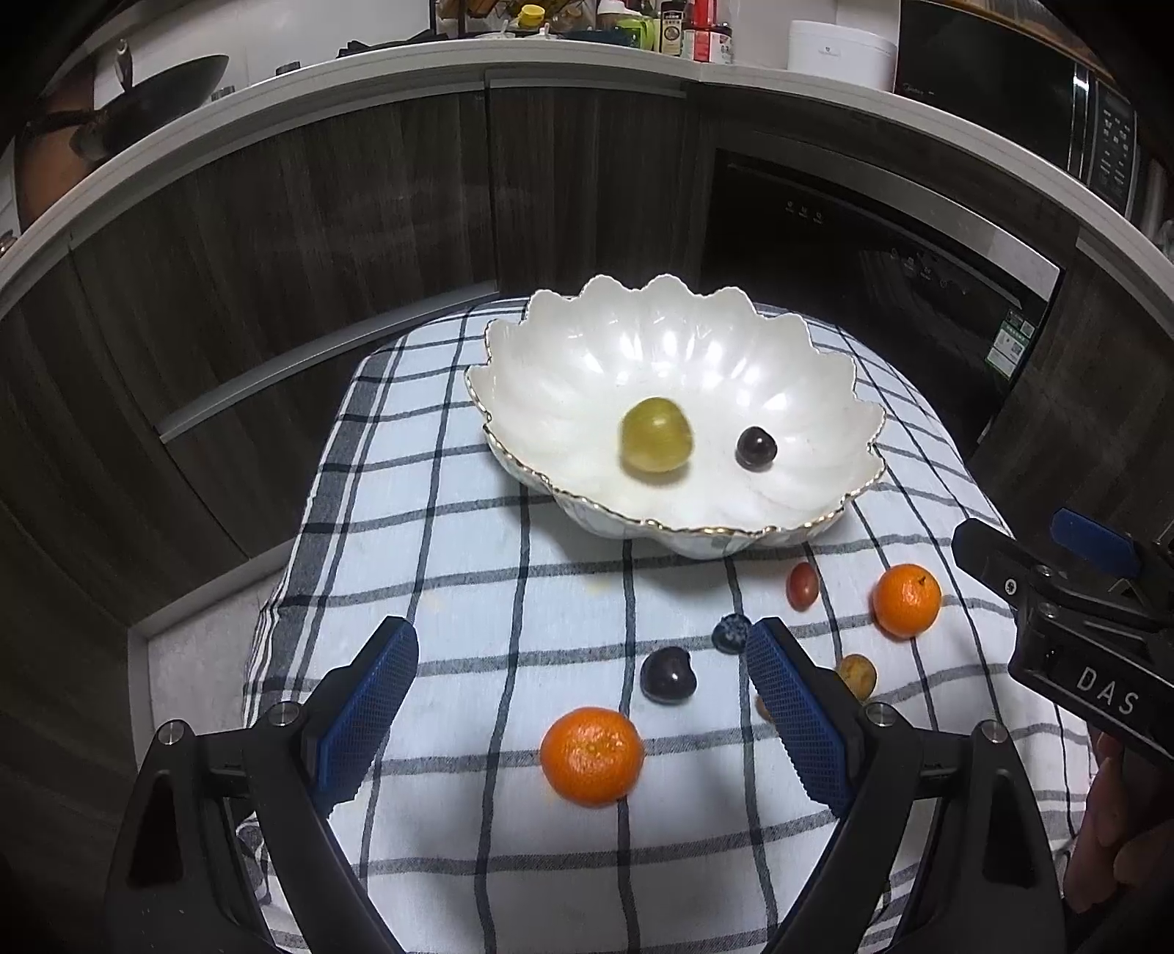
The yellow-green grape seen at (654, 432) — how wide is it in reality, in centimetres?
4.3 centimetres
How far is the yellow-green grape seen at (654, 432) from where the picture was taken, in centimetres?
25.9 centimetres
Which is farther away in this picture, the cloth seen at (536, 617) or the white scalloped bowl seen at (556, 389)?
The white scalloped bowl
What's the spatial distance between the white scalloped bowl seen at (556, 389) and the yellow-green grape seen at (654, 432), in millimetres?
113 millimetres
